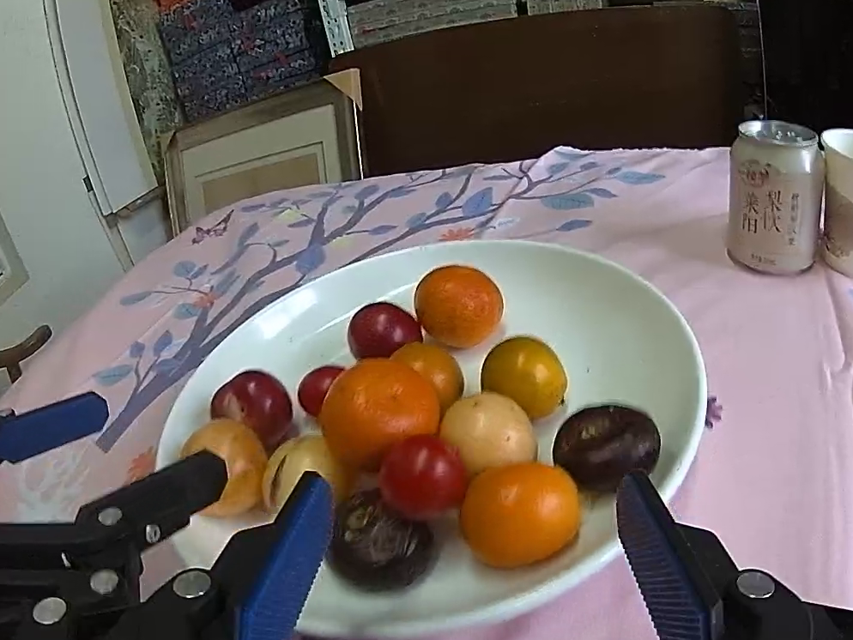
Is the white plate @ (x=646, y=327)'s pixel x-coordinate greater than half the image width?
Answer: Yes
Would a gripper starting at the left edge of the image have more or less risk of hitting the white plate @ (x=646, y=327) than one at the right edge?
Answer: Less
